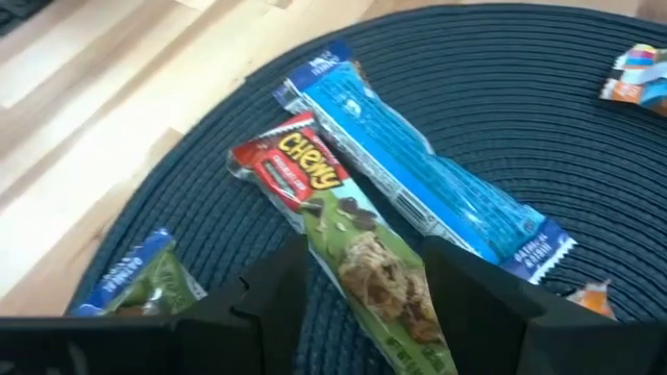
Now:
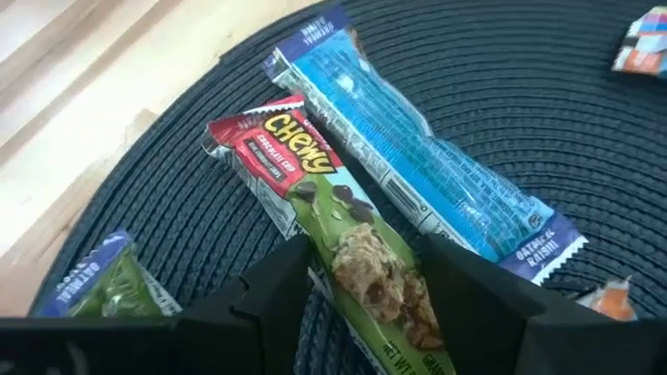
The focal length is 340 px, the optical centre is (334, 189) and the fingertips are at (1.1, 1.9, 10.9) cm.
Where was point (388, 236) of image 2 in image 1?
[392, 242]
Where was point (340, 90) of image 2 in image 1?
[349, 115]
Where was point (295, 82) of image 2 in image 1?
[306, 109]
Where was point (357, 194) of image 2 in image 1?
[362, 204]
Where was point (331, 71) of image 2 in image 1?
[340, 98]
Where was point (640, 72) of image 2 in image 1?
[624, 101]
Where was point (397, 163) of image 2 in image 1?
[404, 179]
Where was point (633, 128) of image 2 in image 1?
[618, 151]
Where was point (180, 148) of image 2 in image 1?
[209, 159]
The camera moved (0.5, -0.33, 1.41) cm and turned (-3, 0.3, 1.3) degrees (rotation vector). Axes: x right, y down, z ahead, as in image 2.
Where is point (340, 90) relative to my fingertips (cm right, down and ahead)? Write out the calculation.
Same point in image 1: (349, 115)
Lens distortion: small
Corrected for the turn = (349, 115) rotated by (3, -0.3, -1.3) degrees = (345, 96)
Parallax in y = 96 − 90 = 6 px, too small to triangulate
Depth ≈ 13.1 cm
Right of the camera = (x − centre x) × depth / focal length = (340 − 334) × 13.1 / 340 = 0.2 cm
Down from the camera = (y − centre y) × depth / focal length = (90 − 189) × 13.1 / 340 = -3.8 cm
Offset = (right, down, depth) − fingertips = (0.2, -3.8, 13.1) − (1.1, 1.9, 10.9) = (-0.9, -5.7, 2.2) cm
Would the fingertips close on that exact spot? no
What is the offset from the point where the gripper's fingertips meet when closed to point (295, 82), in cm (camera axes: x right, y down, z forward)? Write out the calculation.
Same point in image 1: (306, 109)
Lens distortion: small
Corrected for the turn = (306, 109) rotated by (3, -0.3, -1.3) degrees = (302, 91)
Parallax in y = 91 − 82 = 9 px, too small to triangulate
Depth ≈ 13.6 cm
Right of the camera = (x − centre x) × depth / focal length = (295 − 334) × 13.6 / 340 = -1.6 cm
Down from the camera = (y − centre y) × depth / focal length = (82 − 189) × 13.6 / 340 = -4.3 cm
Offset = (right, down, depth) − fingertips = (-1.6, -4.3, 13.6) − (1.1, 1.9, 10.9) = (-2.7, -6.2, 2.7) cm
Would the fingertips close on that exact spot? no
